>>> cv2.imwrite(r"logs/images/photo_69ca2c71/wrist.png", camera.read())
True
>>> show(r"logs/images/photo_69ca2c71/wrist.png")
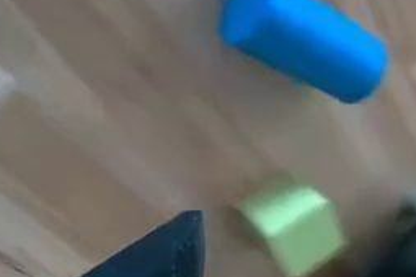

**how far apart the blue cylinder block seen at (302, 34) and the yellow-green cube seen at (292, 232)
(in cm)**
8.4

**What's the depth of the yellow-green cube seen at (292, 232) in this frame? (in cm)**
22.4

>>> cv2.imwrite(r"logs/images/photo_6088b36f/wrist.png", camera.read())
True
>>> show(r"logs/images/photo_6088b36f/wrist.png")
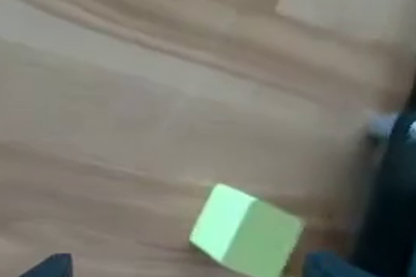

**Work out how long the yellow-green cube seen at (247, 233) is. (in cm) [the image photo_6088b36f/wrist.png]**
4.2

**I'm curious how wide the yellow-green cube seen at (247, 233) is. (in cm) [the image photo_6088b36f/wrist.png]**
3.0

